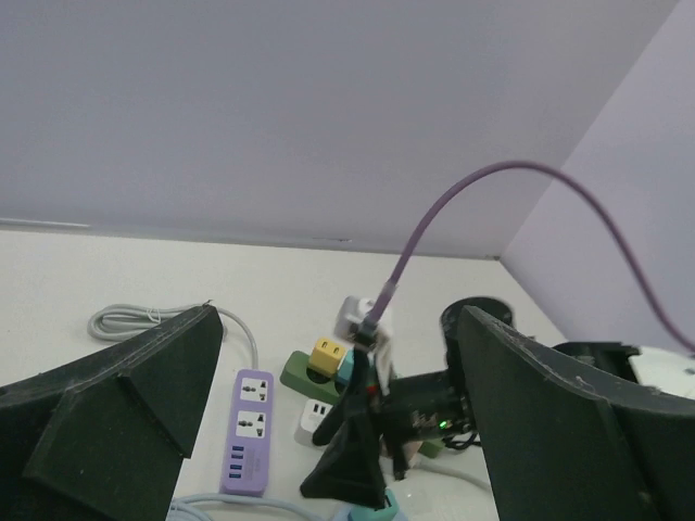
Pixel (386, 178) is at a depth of 86.6 cm.
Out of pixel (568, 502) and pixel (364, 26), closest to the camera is pixel (568, 502).
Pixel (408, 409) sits 33.7 cm from the camera.
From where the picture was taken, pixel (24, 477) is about 6.2 cm away.
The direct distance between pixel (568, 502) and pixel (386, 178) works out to 82.2 cm.
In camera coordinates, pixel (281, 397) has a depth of 58.6 cm.
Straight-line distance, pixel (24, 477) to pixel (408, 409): 30.2 cm.
